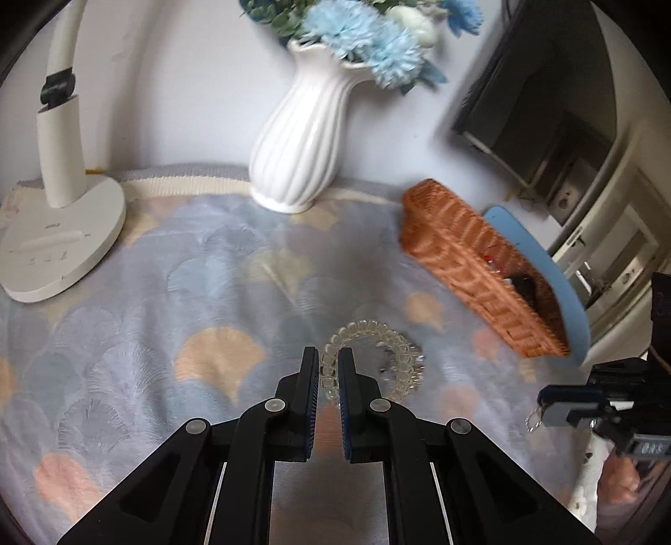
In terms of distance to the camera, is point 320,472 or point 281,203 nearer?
point 320,472

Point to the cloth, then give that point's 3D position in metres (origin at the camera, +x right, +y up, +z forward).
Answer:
(167, 293), at (-0.115, -0.005, 0.158)

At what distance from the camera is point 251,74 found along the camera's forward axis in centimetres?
20.3

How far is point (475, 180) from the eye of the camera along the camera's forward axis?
1.612ft

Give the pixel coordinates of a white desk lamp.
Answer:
(55,234)

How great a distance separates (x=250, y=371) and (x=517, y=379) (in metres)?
0.293

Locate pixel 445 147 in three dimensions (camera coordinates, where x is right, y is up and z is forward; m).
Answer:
(0.210, 0.254, 0.390)

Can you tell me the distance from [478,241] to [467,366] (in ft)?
0.762

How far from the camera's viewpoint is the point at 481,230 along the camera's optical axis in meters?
0.359

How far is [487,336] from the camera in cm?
26.5

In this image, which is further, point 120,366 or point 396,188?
point 396,188

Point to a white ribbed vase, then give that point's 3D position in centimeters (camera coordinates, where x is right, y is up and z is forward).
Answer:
(300, 138), at (-2.6, 12.8, 19.8)

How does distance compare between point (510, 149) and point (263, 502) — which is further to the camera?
point (510, 149)

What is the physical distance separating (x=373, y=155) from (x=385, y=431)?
387mm

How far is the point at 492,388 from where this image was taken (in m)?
0.212

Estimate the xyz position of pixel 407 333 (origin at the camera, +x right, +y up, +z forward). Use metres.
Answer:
(0.068, -0.041, 0.220)

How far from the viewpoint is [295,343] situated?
17.4 centimetres

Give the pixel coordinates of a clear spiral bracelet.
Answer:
(377, 360)

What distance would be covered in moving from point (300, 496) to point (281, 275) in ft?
0.536

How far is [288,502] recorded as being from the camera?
104 mm

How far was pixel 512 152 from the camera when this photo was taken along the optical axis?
30.4 cm
